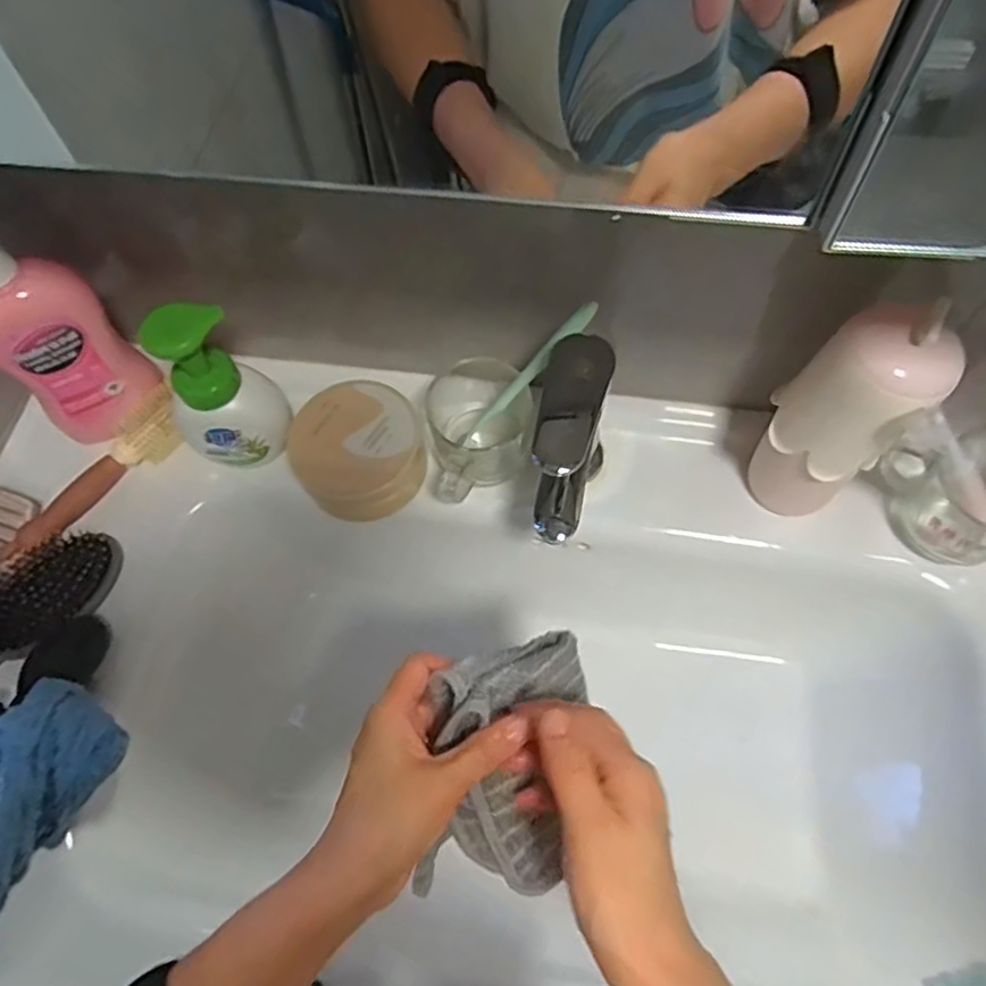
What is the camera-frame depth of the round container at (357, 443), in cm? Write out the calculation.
Opposite edges: (358, 380), (358, 522)
Actual size across the view ≈ 11.7 cm
Size in pixels = 522 - 380 = 142 px
Focal length ≈ 710 px
Distance = focal length · actual size / size in pixels = 710 · 11.7 / 142 = 58.5 cm
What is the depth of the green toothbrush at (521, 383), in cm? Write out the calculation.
Opposite edges: (459, 441), (597, 303)
Actual size across the view ≈ 14.5 cm
Size in pixels = √((597 - 459)² + (441 - 303)²) = 195 px
Distance = focal length · actual size / size in pixels = 710 · 14.5 / 195 = 52.8 cm
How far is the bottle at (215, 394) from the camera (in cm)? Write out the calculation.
Opposite edges: (155, 308), (269, 461)
Actual size across the view ≈ 14.8 cm
Size in pixels = √((269 - 155)² + (461 - 308)²) = 191 px
Distance = focal length · actual size / size in pixels = 710 · 14.8 / 191 = 55.0 cm
